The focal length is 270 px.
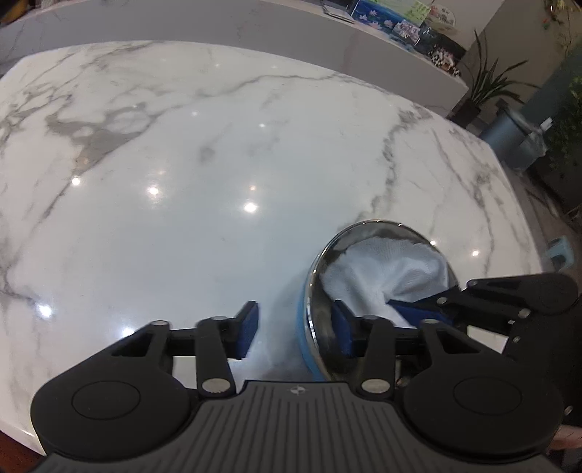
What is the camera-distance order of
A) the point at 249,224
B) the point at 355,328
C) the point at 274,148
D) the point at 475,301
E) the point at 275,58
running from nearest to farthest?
the point at 355,328 → the point at 475,301 → the point at 249,224 → the point at 274,148 → the point at 275,58

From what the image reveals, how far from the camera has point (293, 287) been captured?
0.720ft

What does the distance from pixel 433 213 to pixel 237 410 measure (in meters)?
0.342

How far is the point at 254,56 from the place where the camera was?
37.4 cm

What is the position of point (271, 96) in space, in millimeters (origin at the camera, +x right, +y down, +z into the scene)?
(-34, -197, 328)

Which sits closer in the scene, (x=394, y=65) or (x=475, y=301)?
(x=475, y=301)

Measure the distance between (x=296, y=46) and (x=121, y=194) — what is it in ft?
4.262

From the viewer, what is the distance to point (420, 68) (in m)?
1.148

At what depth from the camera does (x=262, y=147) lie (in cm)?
28.0

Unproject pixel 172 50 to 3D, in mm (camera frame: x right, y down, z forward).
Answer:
(-203, -316, 330)

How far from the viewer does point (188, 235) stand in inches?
8.31

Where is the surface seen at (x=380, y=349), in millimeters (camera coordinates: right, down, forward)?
(27, 34, 78)

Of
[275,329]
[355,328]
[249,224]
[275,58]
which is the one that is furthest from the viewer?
[275,58]

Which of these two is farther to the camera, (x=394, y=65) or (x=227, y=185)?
(x=394, y=65)

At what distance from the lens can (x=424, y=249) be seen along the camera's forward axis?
183 mm

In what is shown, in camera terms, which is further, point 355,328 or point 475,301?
point 475,301

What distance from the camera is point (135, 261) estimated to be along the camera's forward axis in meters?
0.187

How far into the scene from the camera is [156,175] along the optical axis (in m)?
0.225

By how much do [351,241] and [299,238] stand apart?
0.077m

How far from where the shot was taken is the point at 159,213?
0.211m

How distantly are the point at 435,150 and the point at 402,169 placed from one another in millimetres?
128

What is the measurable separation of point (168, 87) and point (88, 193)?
182 millimetres

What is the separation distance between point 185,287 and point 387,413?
177 mm
